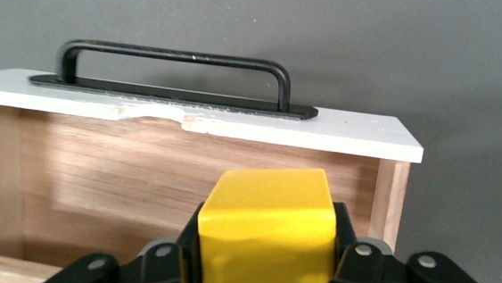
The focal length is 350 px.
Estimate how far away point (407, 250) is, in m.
0.405
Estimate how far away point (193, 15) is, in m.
0.373
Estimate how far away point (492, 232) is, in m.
0.394
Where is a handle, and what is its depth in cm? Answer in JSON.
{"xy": [68, 53], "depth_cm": 23.5}
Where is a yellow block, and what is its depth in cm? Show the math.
Position in the image: (266, 221)
Edge pixels: (200, 242), (333, 242)
Size in the image = 333 - 200 = 133 px
Real size ≈ 4.6 cm
Distance from the camera = focal length · real size / size in the image = 350 · 4.6 / 133 = 12.1 cm
